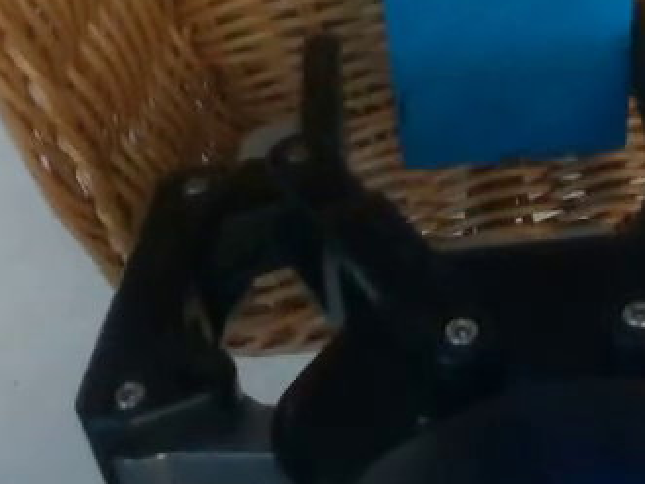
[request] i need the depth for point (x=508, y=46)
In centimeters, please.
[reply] Approximately 24.2 cm.
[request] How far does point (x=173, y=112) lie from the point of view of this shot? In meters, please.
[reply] Around 0.299 m.
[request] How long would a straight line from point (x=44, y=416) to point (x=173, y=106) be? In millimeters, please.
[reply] That's roughly 149 mm.
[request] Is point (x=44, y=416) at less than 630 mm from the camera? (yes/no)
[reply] Yes.
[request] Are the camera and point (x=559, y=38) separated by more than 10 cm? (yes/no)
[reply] Yes.
